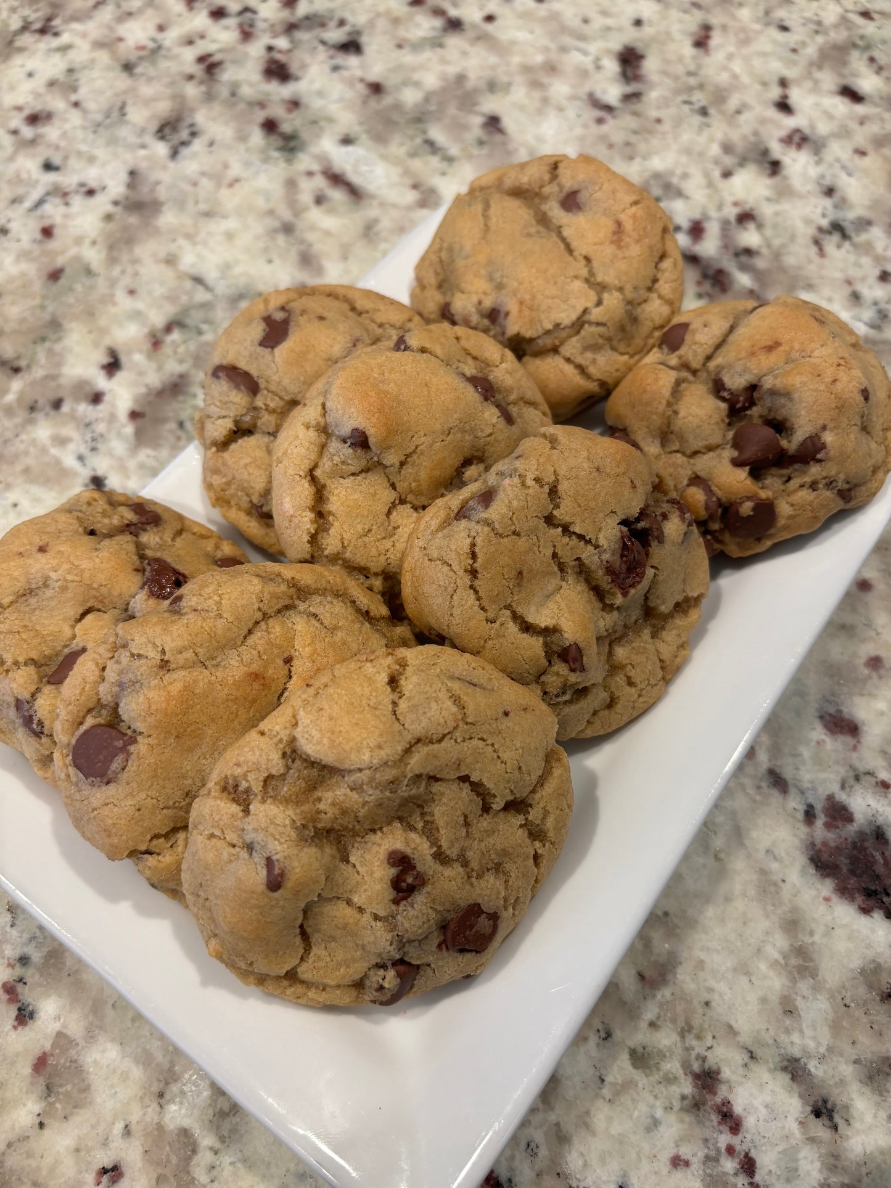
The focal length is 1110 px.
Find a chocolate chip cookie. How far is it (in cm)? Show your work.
Position in the image: (379, 828)
Edge pixels: (208, 949), (547, 711)
Span in the image = sqrt((547 - 208)**2 + (949 - 711)**2) = 414 px
Actual span ~ 7.7 cm
Distance = focal length * actual span / span in the image = 1110 * 7.7 / 414 = 20.6 cm
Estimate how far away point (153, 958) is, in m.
0.224
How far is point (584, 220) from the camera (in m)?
0.275
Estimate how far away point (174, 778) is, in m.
0.215
